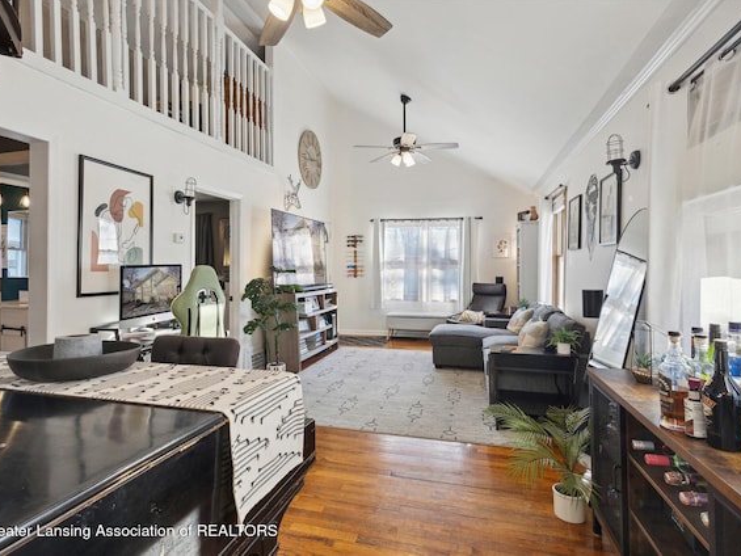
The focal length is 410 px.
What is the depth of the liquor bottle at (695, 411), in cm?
118.7
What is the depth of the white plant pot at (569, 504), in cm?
204.9
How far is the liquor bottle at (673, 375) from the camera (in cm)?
128.3
